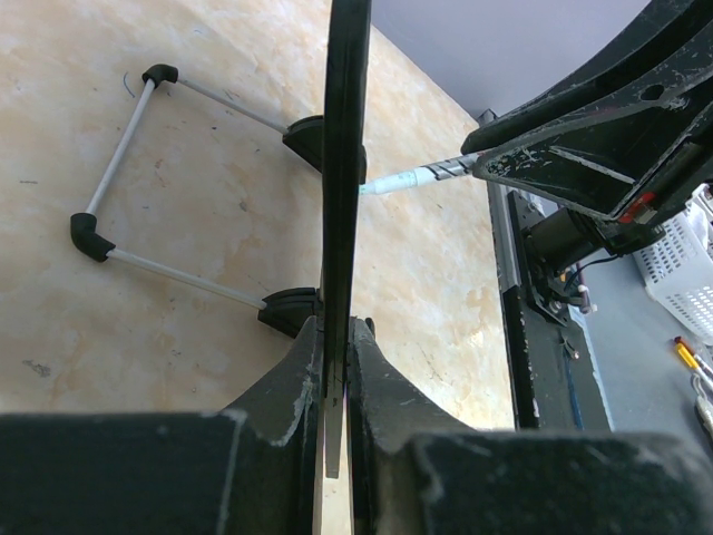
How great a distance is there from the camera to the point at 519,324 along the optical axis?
0.462m

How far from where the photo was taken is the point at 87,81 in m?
0.270

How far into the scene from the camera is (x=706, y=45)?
203 mm

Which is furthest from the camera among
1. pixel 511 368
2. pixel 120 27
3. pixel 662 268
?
pixel 662 268

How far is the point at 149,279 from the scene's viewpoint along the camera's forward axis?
0.234 metres

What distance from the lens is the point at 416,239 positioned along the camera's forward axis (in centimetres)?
42.9

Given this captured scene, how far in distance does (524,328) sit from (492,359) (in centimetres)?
6.7

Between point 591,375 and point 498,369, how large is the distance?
159mm

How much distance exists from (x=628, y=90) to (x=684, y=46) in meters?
0.026

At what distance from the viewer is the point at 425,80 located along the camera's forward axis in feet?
2.193

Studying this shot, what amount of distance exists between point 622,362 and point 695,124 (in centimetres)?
45.3

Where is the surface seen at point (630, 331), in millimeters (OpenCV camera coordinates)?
(377, 89, 677)

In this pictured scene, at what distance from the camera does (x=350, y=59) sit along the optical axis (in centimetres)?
7.1

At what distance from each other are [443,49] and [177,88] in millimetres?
527

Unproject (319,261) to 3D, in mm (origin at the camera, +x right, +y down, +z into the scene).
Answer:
(-26, -4, 326)

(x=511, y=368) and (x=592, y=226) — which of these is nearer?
(x=511, y=368)

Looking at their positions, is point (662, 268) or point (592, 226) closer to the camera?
point (592, 226)

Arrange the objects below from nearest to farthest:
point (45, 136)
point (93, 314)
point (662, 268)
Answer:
point (93, 314) < point (45, 136) < point (662, 268)

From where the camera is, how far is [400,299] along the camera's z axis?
367 millimetres

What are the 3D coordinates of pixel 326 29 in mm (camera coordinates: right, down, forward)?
(-33, -266, 534)

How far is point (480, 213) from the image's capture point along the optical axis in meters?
0.554

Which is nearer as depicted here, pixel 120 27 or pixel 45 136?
pixel 45 136

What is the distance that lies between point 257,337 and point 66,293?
0.316 ft
